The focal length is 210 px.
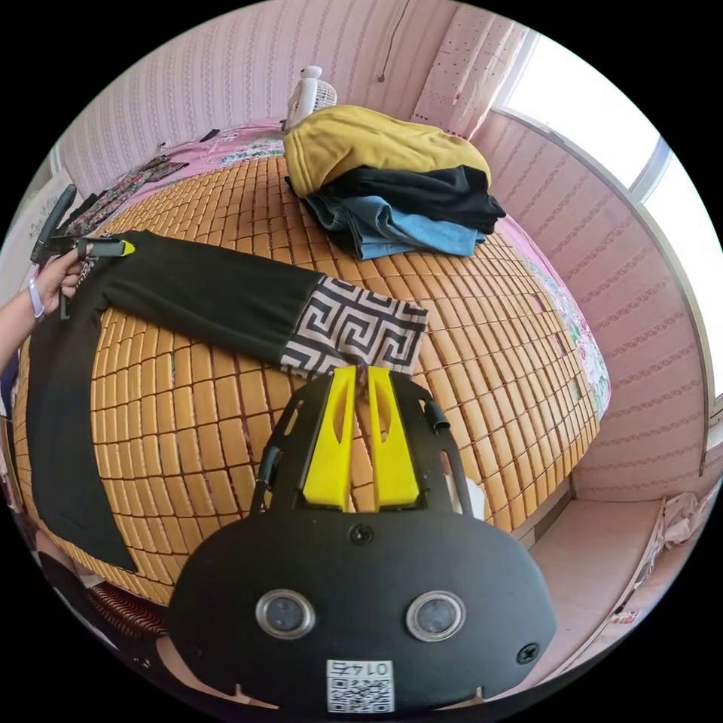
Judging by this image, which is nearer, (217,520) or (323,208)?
(217,520)

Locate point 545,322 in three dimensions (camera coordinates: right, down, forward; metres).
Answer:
(0.290, -0.073, 0.256)

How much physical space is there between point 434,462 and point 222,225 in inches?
14.21

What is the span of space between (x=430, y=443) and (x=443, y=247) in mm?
260

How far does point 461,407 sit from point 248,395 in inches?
7.30

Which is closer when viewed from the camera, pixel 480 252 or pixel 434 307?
pixel 434 307

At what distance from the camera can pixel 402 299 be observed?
209mm

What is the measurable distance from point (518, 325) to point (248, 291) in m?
0.328

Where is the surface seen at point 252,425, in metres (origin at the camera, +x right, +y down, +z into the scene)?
(-0.087, 0.045, 0.149)

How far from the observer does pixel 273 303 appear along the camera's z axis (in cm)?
17.9

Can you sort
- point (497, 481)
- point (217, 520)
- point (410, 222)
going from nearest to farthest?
point (217, 520)
point (497, 481)
point (410, 222)

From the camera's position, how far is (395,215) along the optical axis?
0.184m

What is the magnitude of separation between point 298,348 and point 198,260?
0.179m

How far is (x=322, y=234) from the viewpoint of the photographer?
0.231 m

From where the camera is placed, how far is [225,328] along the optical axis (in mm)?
164

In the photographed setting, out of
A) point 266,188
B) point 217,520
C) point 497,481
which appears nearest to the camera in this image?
point 217,520

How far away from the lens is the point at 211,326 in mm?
162

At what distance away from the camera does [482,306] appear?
0.233 meters

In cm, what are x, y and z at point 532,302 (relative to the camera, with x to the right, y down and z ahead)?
(27.4, -10.7, 26.6)

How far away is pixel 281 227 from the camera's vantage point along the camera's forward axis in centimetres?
22.9

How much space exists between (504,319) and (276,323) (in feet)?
0.885

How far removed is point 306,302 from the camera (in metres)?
0.184
